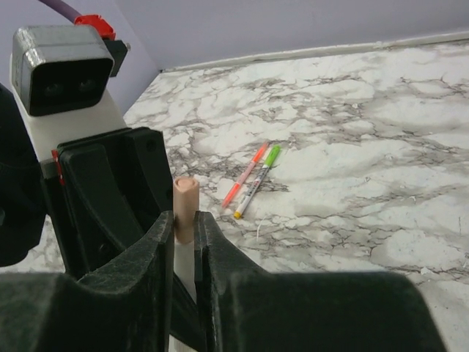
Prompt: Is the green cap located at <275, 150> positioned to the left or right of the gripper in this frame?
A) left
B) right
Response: B)

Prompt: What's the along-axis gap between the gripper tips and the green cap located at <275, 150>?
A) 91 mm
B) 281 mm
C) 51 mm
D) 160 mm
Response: B)

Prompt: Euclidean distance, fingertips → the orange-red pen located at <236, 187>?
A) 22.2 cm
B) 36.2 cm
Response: B)

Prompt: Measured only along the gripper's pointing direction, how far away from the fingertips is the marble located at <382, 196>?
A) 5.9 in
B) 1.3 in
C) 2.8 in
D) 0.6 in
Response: A)

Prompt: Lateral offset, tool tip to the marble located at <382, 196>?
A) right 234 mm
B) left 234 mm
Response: A)

